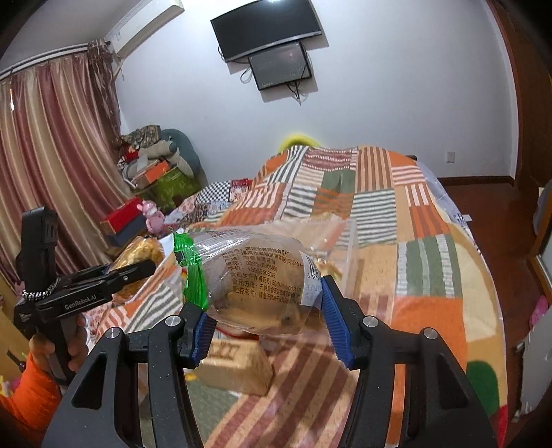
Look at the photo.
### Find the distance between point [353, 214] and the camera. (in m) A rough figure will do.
0.5

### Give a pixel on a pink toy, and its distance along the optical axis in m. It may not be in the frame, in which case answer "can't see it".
[154, 214], 1.1 meters

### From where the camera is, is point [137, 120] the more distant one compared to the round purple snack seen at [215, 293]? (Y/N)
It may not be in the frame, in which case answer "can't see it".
can't see it

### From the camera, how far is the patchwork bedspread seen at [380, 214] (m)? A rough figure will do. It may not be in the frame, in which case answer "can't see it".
0.5

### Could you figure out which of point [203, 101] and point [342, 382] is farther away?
point [203, 101]

